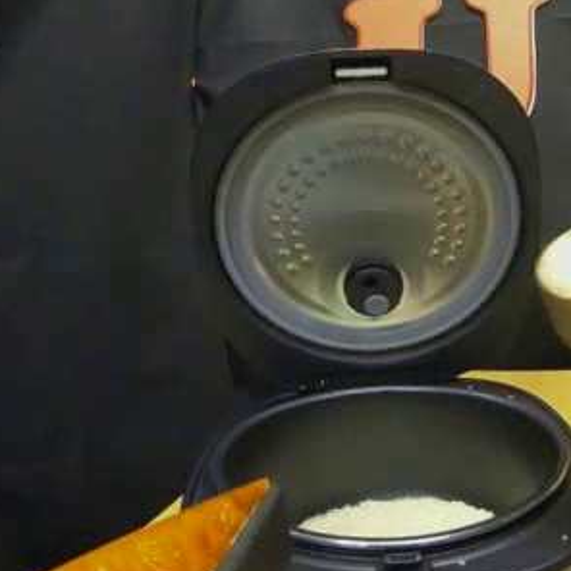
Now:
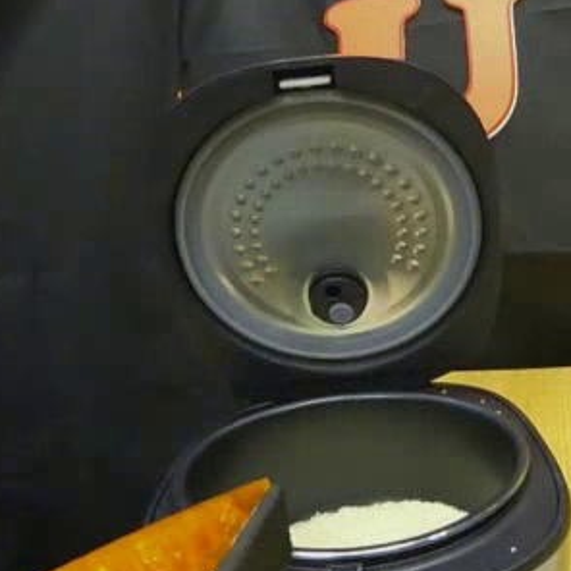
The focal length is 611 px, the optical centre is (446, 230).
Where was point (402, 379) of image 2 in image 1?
[431, 373]
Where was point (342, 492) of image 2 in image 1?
[375, 484]
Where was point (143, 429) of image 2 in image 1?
[139, 418]
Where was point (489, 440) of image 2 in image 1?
[525, 435]
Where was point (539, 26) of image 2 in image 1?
[558, 32]
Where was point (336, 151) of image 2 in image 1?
[384, 142]
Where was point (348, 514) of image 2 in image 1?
[372, 506]
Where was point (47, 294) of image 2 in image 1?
[49, 277]
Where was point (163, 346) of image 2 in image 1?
[162, 335]
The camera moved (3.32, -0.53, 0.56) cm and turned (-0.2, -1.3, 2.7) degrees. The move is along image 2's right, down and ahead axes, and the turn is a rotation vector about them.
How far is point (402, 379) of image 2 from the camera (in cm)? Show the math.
Match in image 1: (431, 373)
Lens distortion: too large to triangulate
Depth ≈ 39.8 cm
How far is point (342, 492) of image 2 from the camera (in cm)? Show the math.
Match in image 1: (375, 484)
Lens distortion: too large to triangulate
Depth ≈ 36.0 cm
